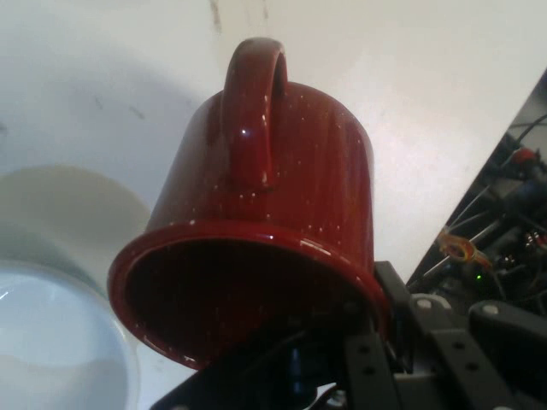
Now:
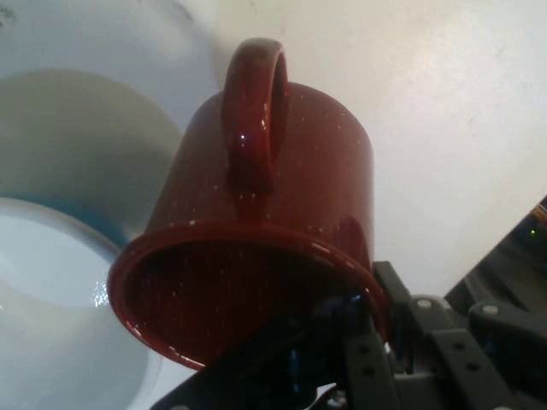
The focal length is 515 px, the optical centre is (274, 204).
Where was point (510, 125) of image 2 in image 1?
[403, 168]
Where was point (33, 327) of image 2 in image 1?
[30, 391]
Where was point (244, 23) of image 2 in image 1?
[184, 115]
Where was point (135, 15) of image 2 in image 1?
[101, 119]
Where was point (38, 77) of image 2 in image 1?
[28, 173]
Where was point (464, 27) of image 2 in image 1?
[351, 100]
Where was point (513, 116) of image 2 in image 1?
[403, 161]
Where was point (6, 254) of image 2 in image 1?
[5, 325]
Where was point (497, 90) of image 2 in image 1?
[387, 143]
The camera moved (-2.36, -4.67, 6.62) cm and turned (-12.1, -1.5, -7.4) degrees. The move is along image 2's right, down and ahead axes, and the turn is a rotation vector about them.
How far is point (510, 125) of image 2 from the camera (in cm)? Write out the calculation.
Same point in image 1: (403, 168)
Lens distortion: small
With the camera's turn undone = (403, 168) rotated by (12.1, 1.5, 7.4) degrees = (433, 74)
Parallax in x = 433 - 510 = -77 px
Pixels from centre = 433 - 274 = 159 px
Depth = (focal length * move right - pixels from centre * move ahead) / parallax = (515 * (-2.36) - 159 * 6.62) / (-77) = (-1215.4 - 1052.58) / (-77) = -2267.98 / (-77) = 29.5 cm
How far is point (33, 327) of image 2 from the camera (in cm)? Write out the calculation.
Same point in image 1: (30, 391)
Lens distortion: small
With the camera's turn undone = (30, 391) rotated by (12.1, 1.5, 7.4) degrees = (43, 244)
Parallax in y = 244 - 327 = -83 px
Pixels from centre = 244 - 204 = 40 px
Depth = (focal length * move down - pixels from centre * move ahead) / parallax = (515 * (-4.67) - 40 * 6.62) / (-83) = (-2405.05 - 264.8) / (-83) = -2669.85 / (-83) = 32.2 cm
